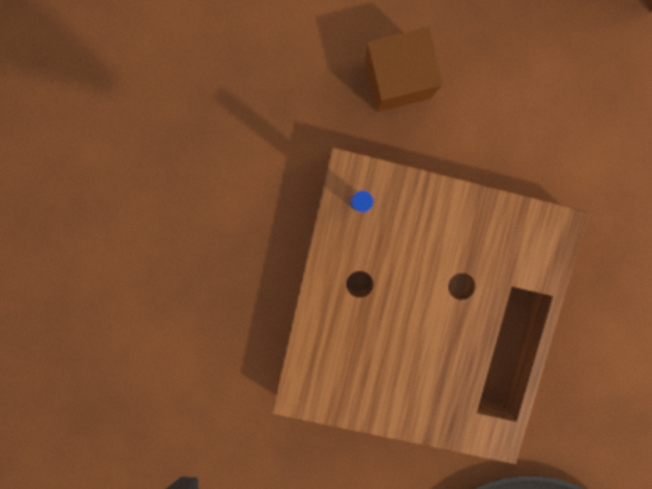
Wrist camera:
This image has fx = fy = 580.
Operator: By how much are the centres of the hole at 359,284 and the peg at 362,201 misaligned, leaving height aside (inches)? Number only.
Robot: 1.6
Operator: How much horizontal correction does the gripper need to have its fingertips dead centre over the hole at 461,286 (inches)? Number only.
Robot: 2.2
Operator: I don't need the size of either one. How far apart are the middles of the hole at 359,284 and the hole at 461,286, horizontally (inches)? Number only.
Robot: 2.0
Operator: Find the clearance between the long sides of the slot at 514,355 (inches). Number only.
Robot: 0.9
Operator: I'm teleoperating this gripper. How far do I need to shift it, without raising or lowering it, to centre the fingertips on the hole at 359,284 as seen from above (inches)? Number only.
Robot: 0.8
